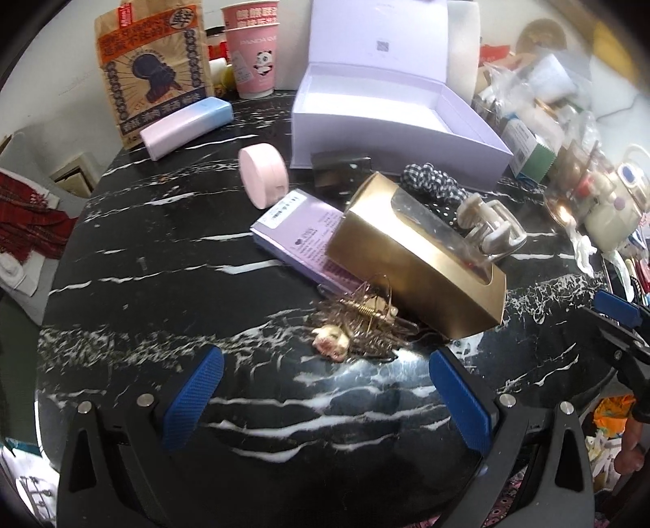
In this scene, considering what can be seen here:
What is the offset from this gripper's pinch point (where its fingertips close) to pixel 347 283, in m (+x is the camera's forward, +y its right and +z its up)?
(0.016, 0.014, 0.029)

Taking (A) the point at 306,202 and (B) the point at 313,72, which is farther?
(B) the point at 313,72

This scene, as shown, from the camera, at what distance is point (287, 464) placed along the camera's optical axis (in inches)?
4.20

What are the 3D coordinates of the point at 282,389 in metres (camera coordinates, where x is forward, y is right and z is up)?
(0.129, -0.023, -0.065)

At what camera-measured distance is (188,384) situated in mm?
75

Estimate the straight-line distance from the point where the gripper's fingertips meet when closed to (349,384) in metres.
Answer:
0.032

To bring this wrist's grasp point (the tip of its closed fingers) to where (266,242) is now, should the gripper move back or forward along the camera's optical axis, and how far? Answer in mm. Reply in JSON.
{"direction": "forward", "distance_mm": 33}

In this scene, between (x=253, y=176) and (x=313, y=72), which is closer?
(x=253, y=176)

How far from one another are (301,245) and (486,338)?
146mm

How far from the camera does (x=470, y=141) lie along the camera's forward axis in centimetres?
17.9

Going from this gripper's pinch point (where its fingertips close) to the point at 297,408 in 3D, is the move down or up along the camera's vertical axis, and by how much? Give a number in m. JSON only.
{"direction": "down", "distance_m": 0.040}

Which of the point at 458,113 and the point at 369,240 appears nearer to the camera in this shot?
the point at 369,240

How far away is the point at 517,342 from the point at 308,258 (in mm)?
171

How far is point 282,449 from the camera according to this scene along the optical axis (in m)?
0.111

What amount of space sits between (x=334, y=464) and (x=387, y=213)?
0.444 feet

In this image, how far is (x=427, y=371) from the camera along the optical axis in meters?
0.137

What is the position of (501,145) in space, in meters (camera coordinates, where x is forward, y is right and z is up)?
(0.195, 0.196, 0.143)

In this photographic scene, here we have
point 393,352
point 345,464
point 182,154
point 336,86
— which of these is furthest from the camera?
point 336,86

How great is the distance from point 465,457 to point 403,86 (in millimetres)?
468

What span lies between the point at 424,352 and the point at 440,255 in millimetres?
67

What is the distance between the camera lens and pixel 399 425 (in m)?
0.120

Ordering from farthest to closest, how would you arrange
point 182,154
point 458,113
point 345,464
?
point 458,113 → point 182,154 → point 345,464

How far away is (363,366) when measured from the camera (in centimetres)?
13.8

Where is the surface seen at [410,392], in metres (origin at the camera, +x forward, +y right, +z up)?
(0.130, 0.051, -0.070)

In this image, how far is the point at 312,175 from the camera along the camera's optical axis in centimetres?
21.9

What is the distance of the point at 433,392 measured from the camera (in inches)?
5.10

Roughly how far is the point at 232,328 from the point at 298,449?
0.083 meters
